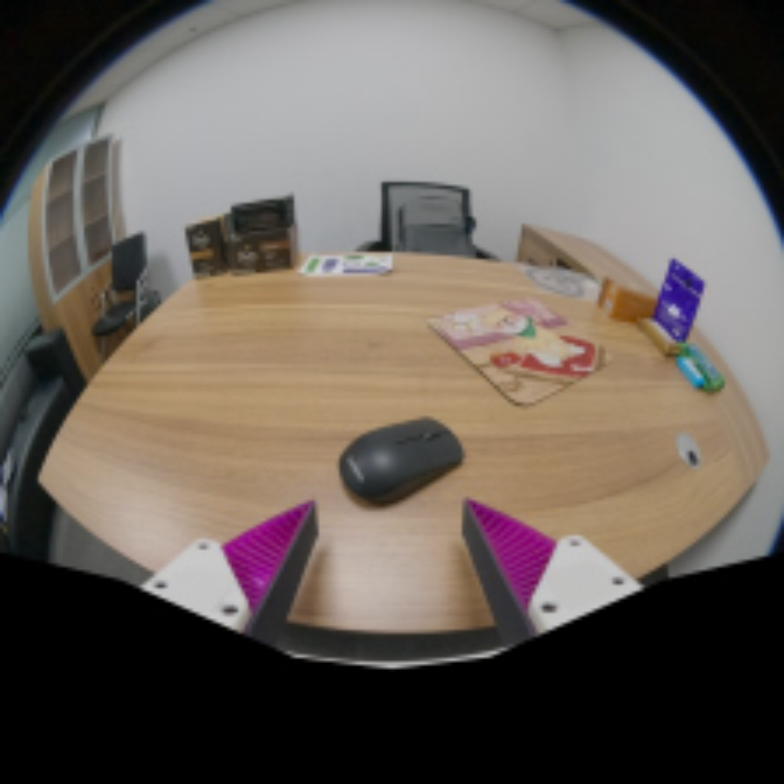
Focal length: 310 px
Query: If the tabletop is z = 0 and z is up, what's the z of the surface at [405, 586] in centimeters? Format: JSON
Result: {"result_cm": 0.0}
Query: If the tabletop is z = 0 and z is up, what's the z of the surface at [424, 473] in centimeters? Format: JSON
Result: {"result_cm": 2.0}
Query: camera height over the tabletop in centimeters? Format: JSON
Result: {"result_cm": 23.0}
